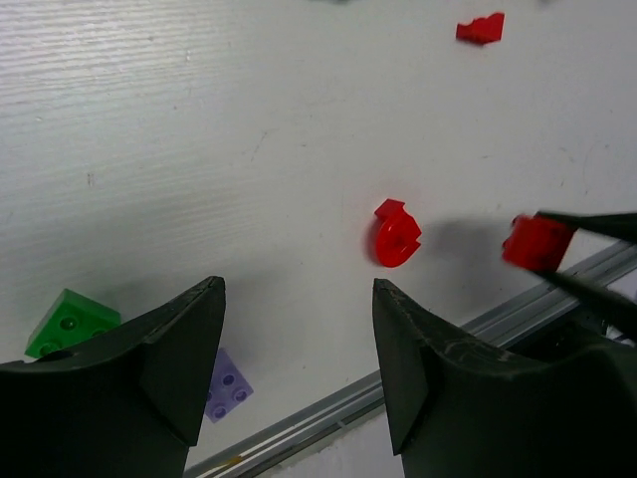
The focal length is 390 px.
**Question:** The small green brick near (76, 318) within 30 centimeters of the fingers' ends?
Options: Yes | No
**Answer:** Yes

